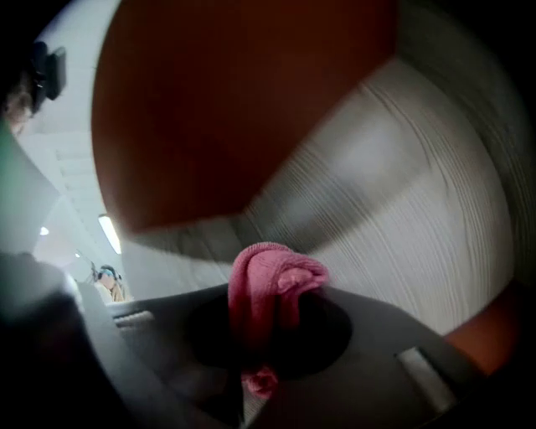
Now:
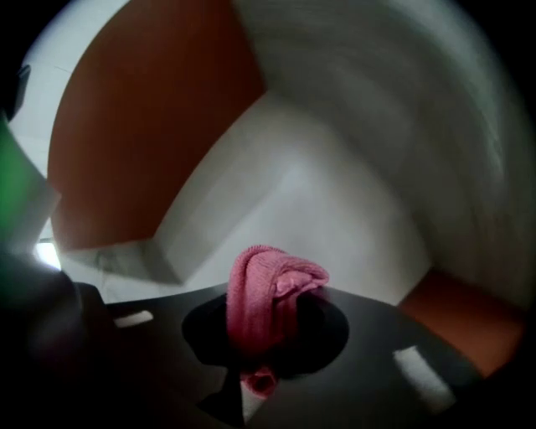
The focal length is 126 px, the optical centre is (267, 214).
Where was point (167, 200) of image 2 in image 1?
[273, 165]
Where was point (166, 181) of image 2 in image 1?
[283, 139]
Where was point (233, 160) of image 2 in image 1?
[369, 124]
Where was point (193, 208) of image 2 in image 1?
[309, 177]
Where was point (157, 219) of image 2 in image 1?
[254, 188]
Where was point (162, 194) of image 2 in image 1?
[272, 157]
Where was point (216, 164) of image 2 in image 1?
[346, 125]
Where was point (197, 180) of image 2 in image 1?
[317, 143]
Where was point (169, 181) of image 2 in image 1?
[286, 139]
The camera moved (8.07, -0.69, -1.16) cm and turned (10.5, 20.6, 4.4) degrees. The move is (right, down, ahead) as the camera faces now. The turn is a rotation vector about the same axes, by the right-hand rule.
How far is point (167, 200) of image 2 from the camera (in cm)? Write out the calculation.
Same point in image 1: (273, 165)
Lens distortion: too large to triangulate
Depth by eye ≈ 13.0 cm
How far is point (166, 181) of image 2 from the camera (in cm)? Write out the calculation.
Same point in image 1: (283, 139)
Lens distortion: too large to triangulate
Depth by eye ≈ 11.1 cm
